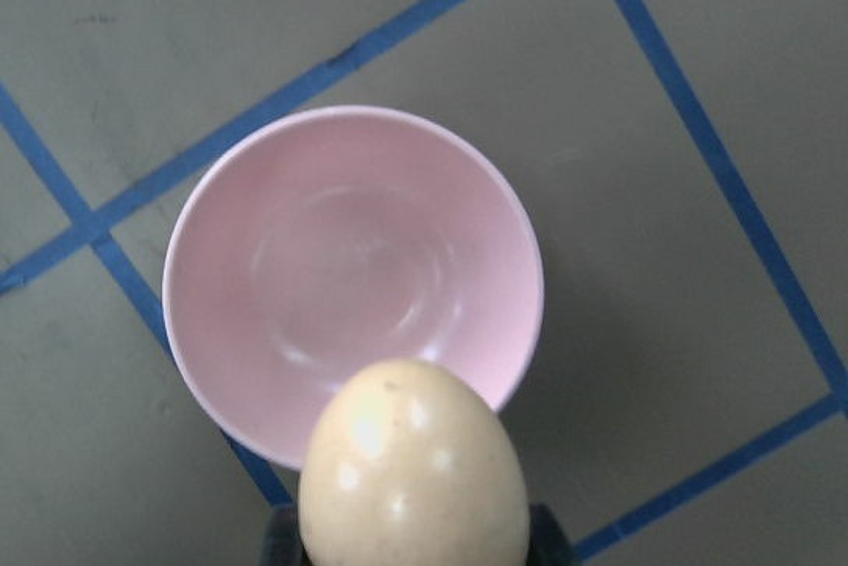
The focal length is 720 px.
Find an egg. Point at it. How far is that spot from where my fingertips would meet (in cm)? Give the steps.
Where the fingertips would meet: at (409, 548), depth ≈ 16.0 cm
Egg: at (413, 509), depth ≈ 13.0 cm
Forward = object depth - fingertip depth = 13.0 - 16.0 = -3.0 cm
Right of the fingertips ≈ -0.1 cm
Down from the fingertips ≈ -1.8 cm
Straight-line distance = √(forward² + right² + down²) = √((-3.0)² + (-0.1)² + (-1.8)²) = 3.5 cm
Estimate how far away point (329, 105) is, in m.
0.301
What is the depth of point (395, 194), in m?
0.288
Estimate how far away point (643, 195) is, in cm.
30.4
